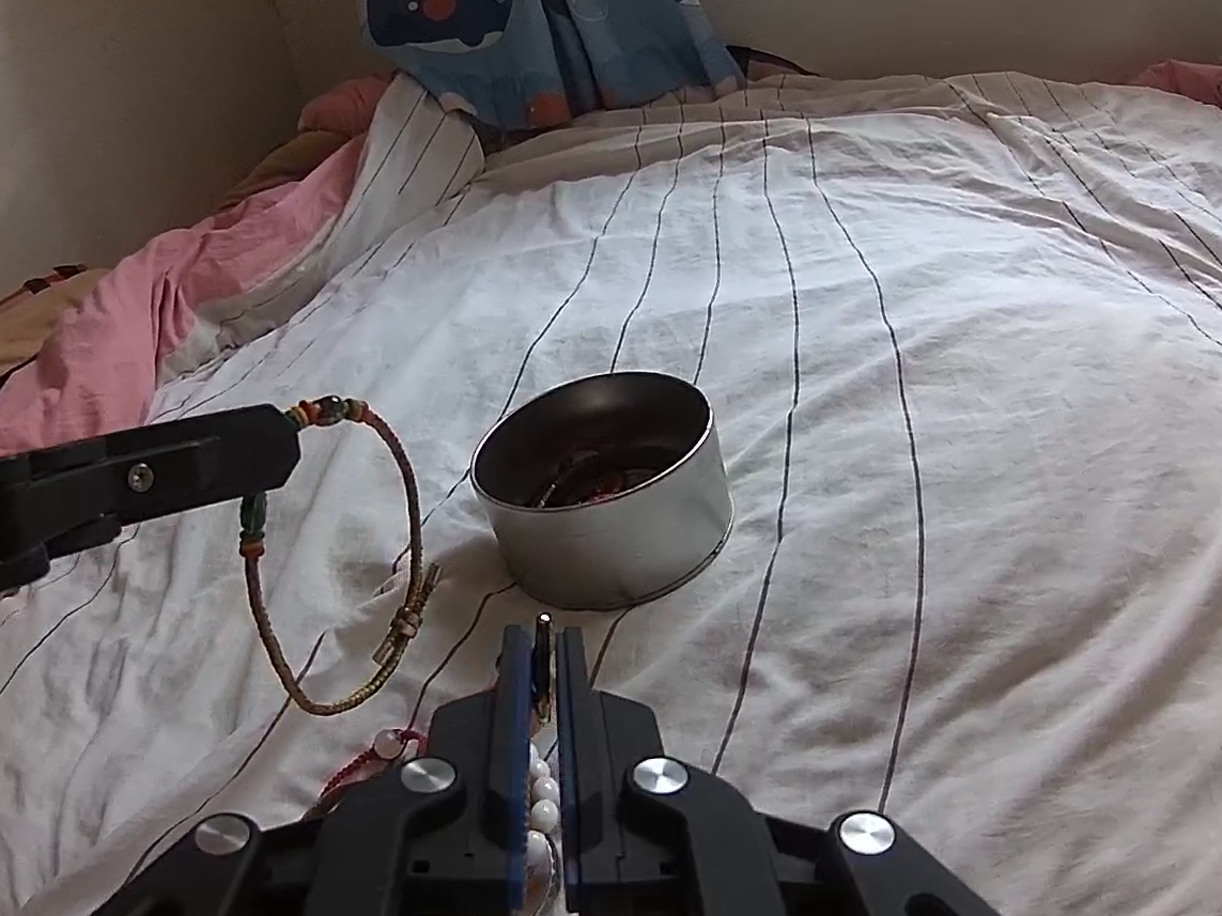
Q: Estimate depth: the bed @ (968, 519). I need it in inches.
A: It's 7.9 inches away.
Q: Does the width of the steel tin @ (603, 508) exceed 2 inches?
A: yes
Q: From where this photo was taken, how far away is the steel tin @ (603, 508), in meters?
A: That's 0.218 meters.
